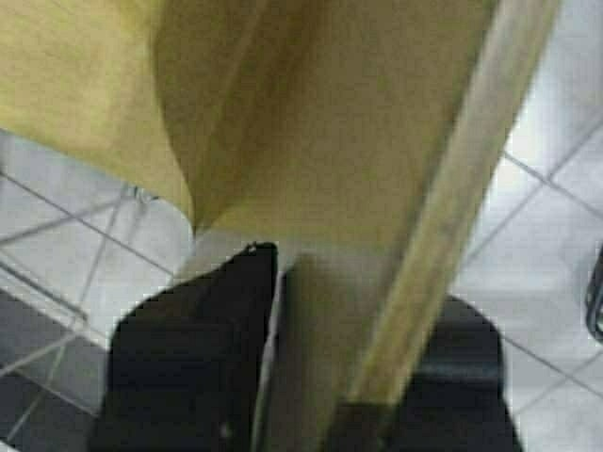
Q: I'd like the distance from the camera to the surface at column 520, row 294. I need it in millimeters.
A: approx. 1013 mm
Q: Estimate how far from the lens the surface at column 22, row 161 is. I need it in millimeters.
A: approx. 1033 mm
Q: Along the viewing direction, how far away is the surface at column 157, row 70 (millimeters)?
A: approx. 468 mm
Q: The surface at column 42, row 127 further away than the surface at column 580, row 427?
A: no
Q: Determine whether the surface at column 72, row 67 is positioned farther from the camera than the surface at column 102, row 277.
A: no
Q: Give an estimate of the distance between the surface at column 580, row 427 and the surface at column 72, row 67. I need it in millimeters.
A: approx. 1081 mm
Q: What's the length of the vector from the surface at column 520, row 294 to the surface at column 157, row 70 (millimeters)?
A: approx. 749 mm
